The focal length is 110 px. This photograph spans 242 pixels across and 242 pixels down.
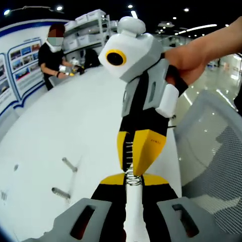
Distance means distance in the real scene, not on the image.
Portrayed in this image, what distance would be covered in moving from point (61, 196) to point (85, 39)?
2587mm

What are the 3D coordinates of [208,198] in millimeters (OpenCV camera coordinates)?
(179, 165, 121)

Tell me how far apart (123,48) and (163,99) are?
0.241ft

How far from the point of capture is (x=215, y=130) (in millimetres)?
168

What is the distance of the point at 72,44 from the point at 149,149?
272.8cm

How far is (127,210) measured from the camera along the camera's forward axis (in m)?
0.157

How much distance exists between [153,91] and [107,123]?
286 mm

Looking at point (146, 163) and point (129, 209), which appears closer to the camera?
point (146, 163)

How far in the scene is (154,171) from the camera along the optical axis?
0.216 metres

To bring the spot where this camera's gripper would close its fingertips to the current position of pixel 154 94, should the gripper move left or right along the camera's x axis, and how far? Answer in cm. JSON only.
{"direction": "right", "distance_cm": 2.0}

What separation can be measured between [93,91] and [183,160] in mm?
616

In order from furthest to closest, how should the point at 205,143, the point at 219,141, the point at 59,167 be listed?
1. the point at 59,167
2. the point at 205,143
3. the point at 219,141

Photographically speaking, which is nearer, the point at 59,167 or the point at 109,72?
the point at 59,167

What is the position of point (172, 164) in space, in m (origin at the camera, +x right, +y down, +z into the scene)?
(0.121, 0.104, 0.218)

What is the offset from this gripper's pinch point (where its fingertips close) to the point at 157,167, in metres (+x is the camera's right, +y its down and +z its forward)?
(0.069, 0.048, 0.109)

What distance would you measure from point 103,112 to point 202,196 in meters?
0.440

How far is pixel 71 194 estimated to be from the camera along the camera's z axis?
193mm

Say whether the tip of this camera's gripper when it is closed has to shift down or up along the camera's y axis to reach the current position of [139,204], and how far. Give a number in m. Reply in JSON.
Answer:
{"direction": "down", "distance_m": 0.106}

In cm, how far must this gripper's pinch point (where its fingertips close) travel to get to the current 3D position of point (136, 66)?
12.9

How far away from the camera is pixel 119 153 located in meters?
0.122

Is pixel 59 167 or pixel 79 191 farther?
pixel 59 167

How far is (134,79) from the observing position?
151 mm

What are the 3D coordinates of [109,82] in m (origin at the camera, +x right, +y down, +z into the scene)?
(-0.086, -0.279, 0.739)

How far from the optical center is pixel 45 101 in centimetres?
74.7

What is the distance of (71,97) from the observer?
2.093 feet

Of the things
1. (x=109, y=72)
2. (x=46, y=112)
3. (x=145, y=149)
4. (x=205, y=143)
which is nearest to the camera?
(x=145, y=149)

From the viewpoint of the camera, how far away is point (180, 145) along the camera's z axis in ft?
0.868
